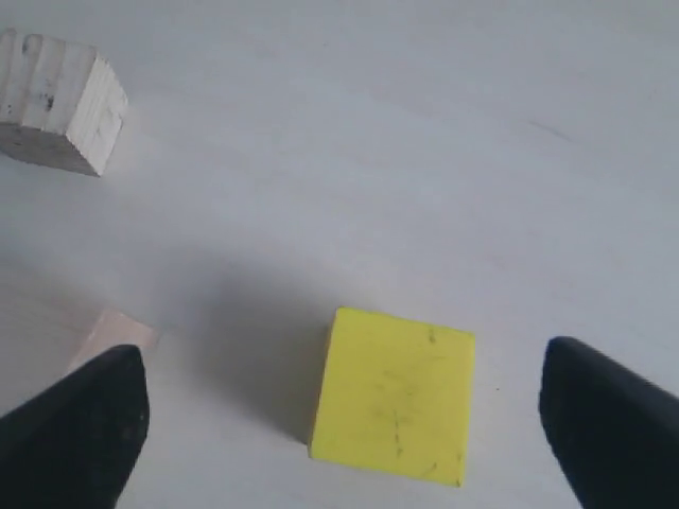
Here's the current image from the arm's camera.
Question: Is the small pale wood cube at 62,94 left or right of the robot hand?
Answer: left

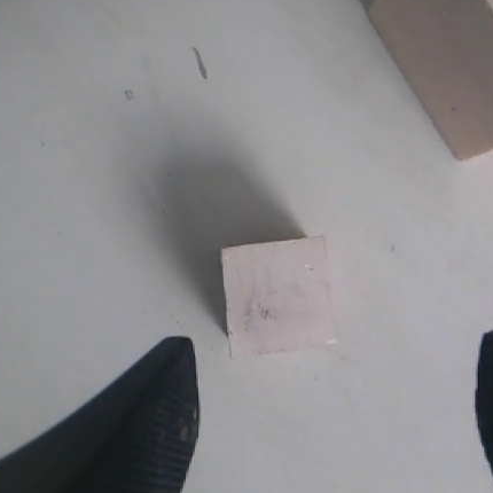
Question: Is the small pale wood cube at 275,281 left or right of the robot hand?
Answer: left

